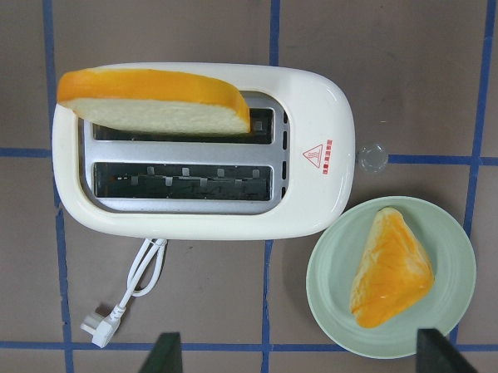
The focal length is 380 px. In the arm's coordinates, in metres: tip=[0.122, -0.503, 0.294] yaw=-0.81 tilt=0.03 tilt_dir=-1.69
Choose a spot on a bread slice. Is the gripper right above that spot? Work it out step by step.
Bread slice: pixel (394, 277)
Where the gripper would land: (273, 219)
Offset right in the image ≈ 0.130 m
Offset up in the image ≈ -0.060 m
Image right, in the arm's axes = (cos(yaw), sin(yaw)) = (cos(-0.81), sin(-0.81)) = (0.689, -0.724)
Image up, in the arm's axes = (-sin(yaw), cos(yaw)) = (0.724, 0.689)
Move = offset right × image right + offset up × image up = 0.130 × (0.689, -0.724) + (-0.060) × (0.724, 0.689) = (0.046, -0.135) m
Goal = tip + move = (0.122, -0.503) + (0.046, -0.135) = (0.168, -0.638) m
Distance to move = √(0.046² + (-0.135)²) = 0.143 m
Lined up (within 0.02 m)? 0.143 ≥ 0.02, so no
